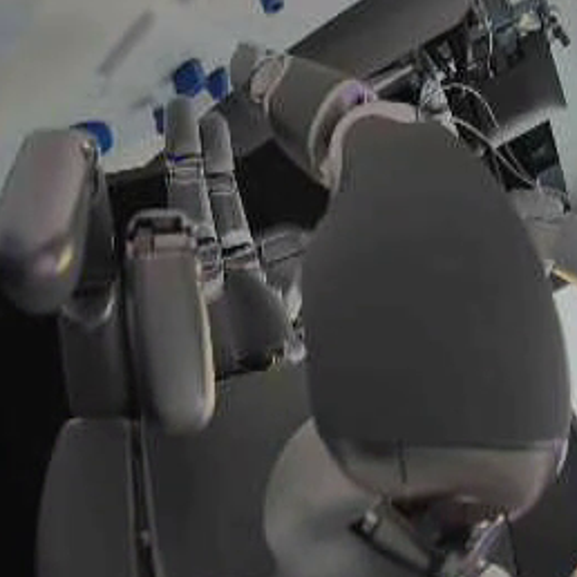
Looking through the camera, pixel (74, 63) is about 5 inches away.
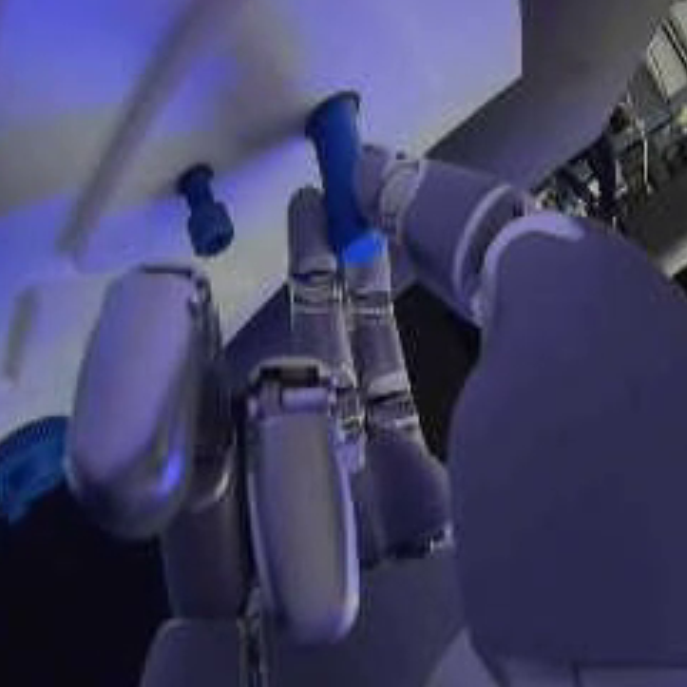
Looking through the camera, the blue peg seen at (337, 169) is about 5 inches away.
